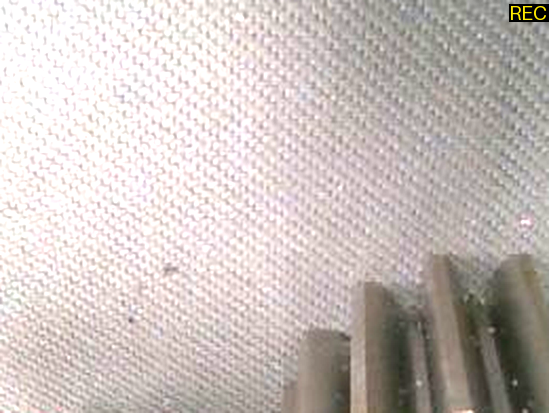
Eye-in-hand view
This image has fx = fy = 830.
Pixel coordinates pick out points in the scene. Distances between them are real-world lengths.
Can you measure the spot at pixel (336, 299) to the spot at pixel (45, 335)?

Roughly 3.4 centimeters

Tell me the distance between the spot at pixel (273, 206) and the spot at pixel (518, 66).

Roughly 2.7 centimeters

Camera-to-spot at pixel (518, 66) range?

Roughly 7.6 centimeters

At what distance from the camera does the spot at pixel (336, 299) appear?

Roughly 8.9 centimeters

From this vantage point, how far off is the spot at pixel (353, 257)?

Roughly 8.7 centimeters

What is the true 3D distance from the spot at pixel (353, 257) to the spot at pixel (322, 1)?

Roughly 2.7 centimeters

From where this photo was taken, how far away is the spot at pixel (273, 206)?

Roughly 8.5 centimeters

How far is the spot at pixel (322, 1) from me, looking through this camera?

Roughly 7.5 centimeters

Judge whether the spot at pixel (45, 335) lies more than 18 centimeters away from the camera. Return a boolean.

False

